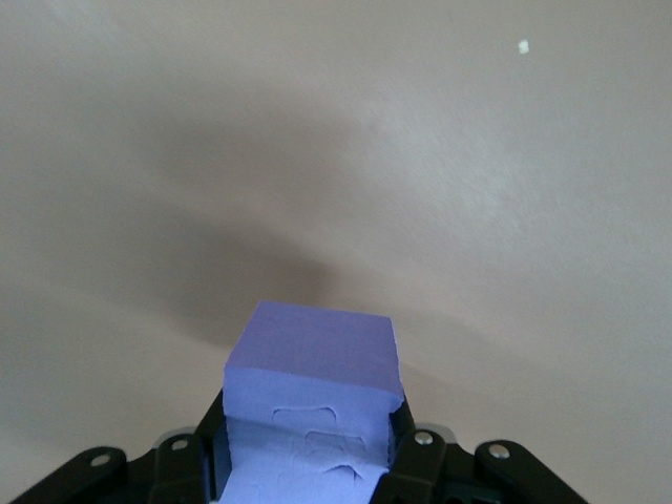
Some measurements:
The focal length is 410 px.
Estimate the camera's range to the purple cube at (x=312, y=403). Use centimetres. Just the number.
12.3
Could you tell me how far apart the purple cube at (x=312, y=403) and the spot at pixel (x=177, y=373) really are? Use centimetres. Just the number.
16.9
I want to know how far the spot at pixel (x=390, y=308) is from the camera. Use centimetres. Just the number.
24.8
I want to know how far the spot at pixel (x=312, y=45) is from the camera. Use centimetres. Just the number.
21.0
